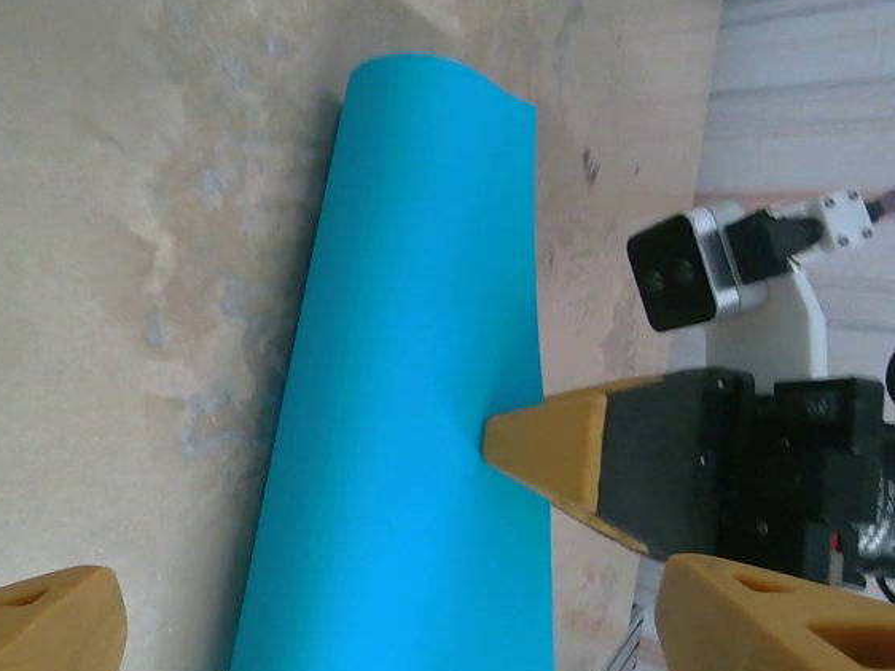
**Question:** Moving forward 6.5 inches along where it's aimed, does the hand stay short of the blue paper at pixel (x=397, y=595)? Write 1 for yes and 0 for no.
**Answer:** 0

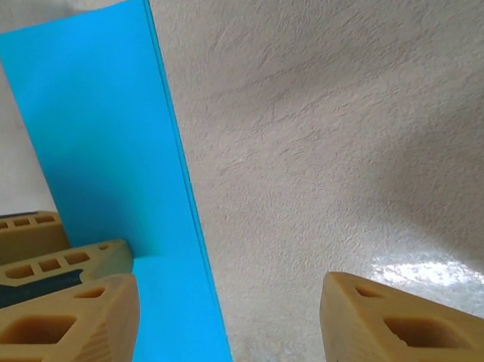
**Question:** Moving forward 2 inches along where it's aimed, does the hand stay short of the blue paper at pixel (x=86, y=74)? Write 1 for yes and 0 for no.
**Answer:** 1

